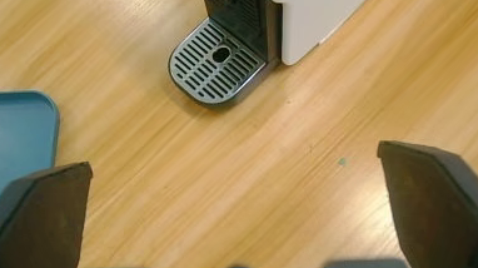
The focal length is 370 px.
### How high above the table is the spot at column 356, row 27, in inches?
0.0 in

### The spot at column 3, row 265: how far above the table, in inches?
10.9 in

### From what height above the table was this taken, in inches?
13.7 in

